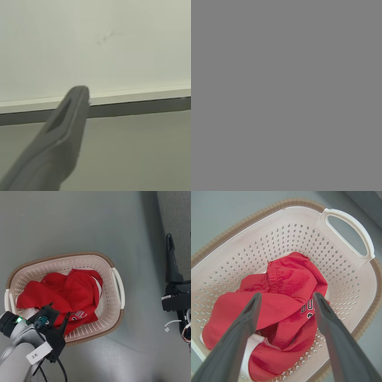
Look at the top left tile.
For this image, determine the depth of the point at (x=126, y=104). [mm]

About 613 mm

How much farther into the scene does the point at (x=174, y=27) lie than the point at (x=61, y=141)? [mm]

About 391 mm

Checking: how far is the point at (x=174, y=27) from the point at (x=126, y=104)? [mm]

About 208 mm

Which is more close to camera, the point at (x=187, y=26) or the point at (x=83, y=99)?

The point at (x=83, y=99)

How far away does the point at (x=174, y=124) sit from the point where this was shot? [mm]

About 582 mm

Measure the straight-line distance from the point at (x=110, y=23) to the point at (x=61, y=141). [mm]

About 436 mm

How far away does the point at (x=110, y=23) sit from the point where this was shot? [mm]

About 496 mm

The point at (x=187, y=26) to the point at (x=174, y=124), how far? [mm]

About 217 mm

